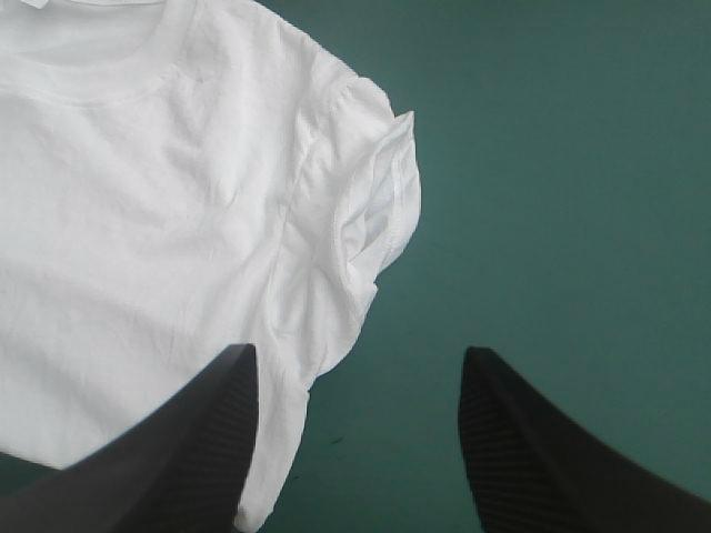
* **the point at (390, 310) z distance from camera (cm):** 34
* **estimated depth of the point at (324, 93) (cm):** 34
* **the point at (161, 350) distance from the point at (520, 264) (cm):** 23
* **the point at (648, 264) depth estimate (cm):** 36
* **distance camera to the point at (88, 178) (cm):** 33
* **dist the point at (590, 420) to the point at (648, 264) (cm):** 11
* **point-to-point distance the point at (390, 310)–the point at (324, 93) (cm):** 14
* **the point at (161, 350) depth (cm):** 32
